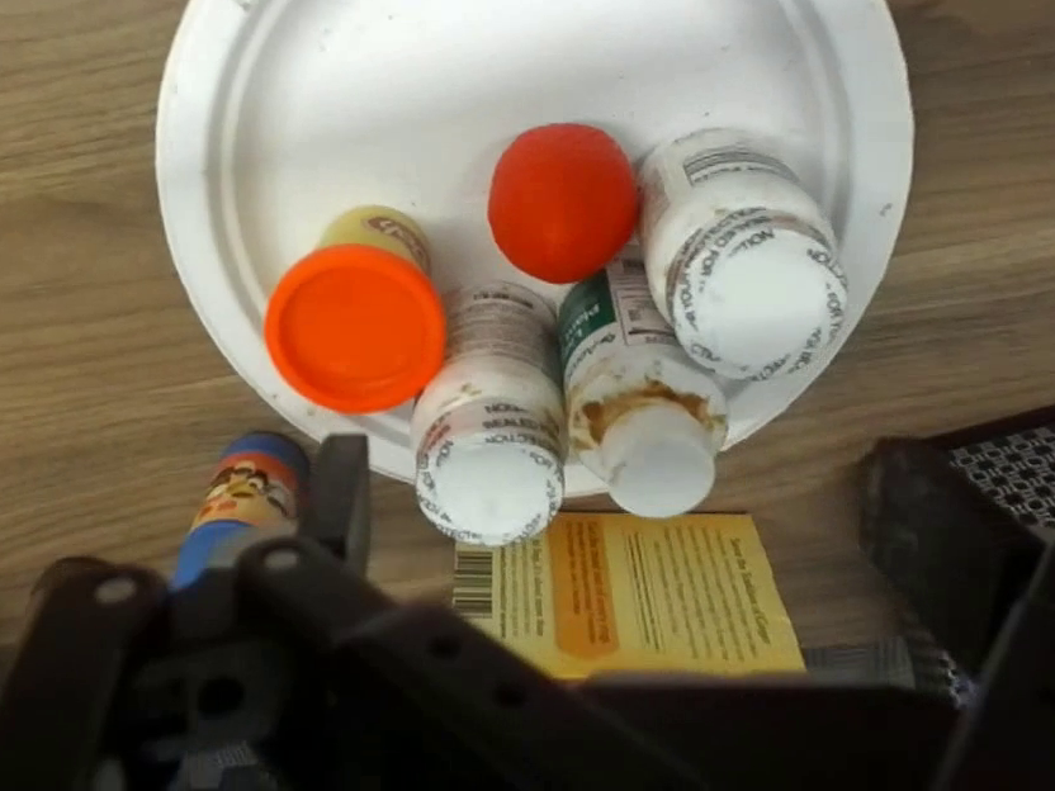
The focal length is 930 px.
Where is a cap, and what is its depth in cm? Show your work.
Pixel: (354, 307)
Edge pixels: (265, 328), (445, 328)
Size in pixels = 445 - 265 = 180 px
Real size ≈ 5.0 cm
Depth = focal length * real size / size in pixels = 930 * 5.0 / 180 = 25.8 cm
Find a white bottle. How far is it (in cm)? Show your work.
Pixel: (748, 282)
Edge pixels: (650, 279), (829, 229)
Size in pixels = sqrt((829 - 650)^2 + (279 - 229)^2) = 186 px
Real size ≈ 4.3 cm
Depth = focal length * real size / size in pixels = 930 * 4.3 / 186 = 21.5 cm
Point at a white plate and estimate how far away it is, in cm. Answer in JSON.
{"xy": [426, 15], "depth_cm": 26.8}
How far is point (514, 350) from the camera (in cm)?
26.6
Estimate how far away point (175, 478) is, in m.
0.356
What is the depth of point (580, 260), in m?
0.259
